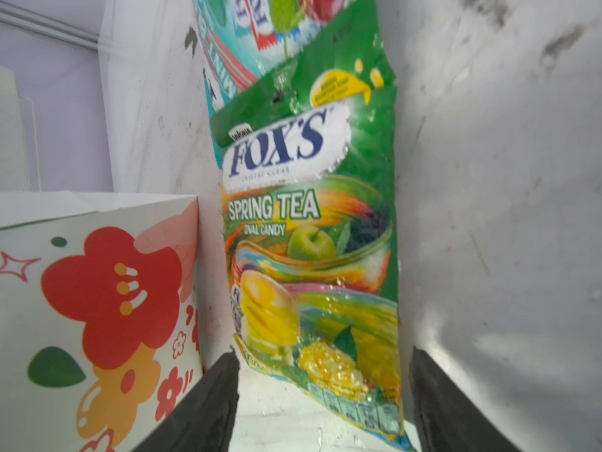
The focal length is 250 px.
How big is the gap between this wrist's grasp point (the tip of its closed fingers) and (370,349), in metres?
0.022

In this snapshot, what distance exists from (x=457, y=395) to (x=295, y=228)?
0.257 feet

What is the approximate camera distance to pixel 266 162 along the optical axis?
0.414 ft

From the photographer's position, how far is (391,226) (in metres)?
0.095

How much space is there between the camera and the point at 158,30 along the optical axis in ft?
1.040

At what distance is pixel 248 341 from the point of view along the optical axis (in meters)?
0.148

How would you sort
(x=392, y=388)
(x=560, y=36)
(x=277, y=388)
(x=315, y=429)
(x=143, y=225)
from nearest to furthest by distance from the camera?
(x=560, y=36), (x=392, y=388), (x=315, y=429), (x=277, y=388), (x=143, y=225)

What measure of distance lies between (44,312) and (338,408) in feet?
0.560

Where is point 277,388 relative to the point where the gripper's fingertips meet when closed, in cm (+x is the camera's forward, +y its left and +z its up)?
(9.5, 2.3, -6.3)

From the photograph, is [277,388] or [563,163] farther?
[277,388]

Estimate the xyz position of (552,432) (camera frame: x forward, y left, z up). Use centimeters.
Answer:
(7.6, -8.1, -6.2)

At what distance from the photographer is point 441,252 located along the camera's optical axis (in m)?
0.097

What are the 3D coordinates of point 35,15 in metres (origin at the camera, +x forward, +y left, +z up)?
(0.587, 0.574, 0.430)

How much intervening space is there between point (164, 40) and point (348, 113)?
1.041ft

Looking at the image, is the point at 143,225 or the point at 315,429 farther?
the point at 143,225

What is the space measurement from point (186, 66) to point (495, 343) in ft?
1.053

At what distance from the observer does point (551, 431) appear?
7.7 centimetres

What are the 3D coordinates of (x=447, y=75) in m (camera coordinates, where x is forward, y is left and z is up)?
(0.089, -0.055, 0.053)

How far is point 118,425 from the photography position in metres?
0.187

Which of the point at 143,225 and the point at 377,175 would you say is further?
the point at 143,225

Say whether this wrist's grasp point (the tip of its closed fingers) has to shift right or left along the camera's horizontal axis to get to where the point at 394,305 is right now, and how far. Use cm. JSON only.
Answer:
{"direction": "right", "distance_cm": 3.0}

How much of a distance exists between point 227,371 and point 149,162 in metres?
0.385

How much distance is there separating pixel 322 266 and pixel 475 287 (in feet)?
0.193

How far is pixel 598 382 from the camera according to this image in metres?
0.068

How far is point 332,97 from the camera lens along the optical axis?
9.9 centimetres

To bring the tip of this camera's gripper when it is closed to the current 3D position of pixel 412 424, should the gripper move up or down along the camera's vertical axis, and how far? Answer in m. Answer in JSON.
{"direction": "down", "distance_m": 0.035}

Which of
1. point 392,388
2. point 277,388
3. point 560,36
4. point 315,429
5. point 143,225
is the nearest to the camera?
point 560,36
